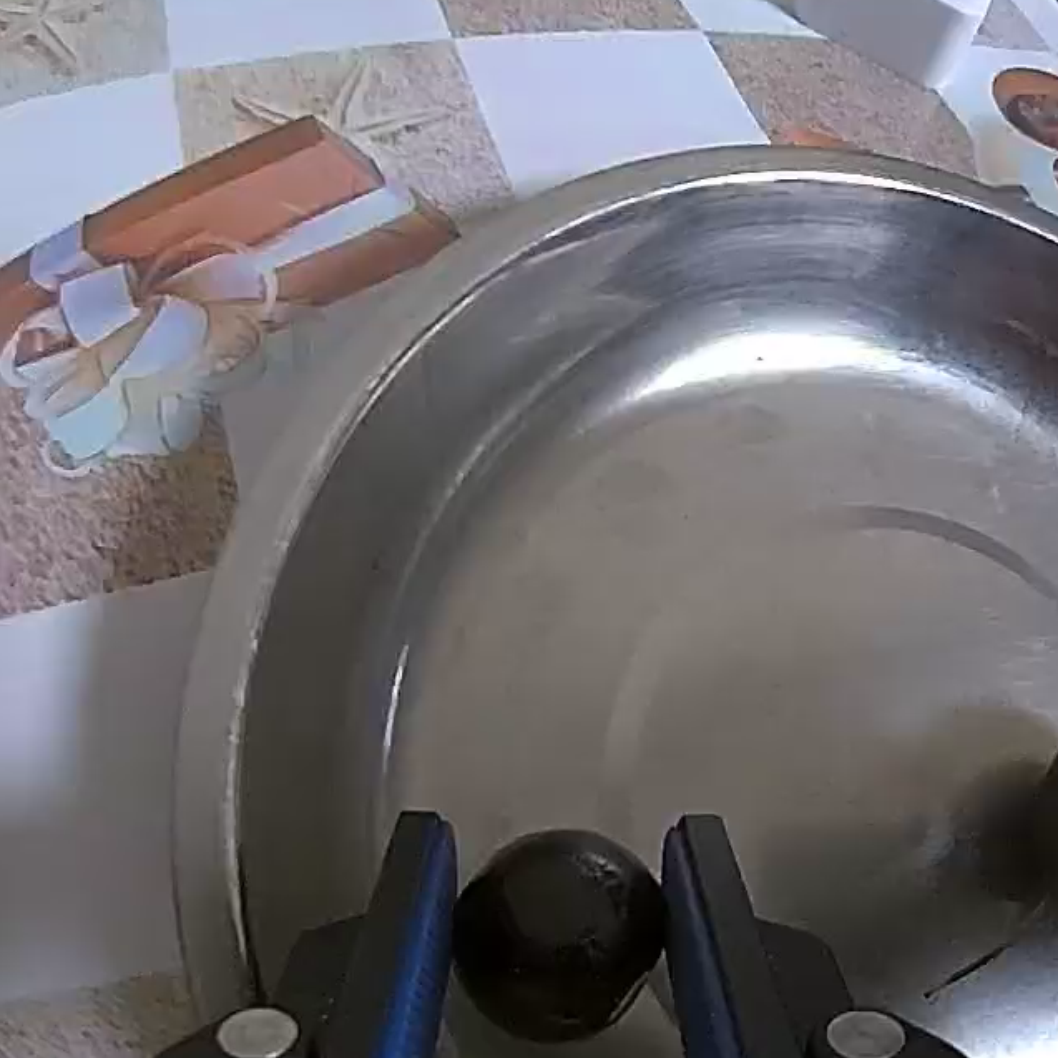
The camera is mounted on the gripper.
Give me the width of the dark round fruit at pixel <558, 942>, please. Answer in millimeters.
The dark round fruit at pixel <558, 942>: about 24 mm.
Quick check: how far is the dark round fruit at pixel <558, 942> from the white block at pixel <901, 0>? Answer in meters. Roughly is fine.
Just about 0.24 m.
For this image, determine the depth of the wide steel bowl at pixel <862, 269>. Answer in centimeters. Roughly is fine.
It's 18 cm away.
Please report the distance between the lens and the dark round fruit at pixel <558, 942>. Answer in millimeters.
Roughly 111 mm from the viewpoint.
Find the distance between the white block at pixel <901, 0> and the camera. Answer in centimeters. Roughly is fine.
That's 22 cm.
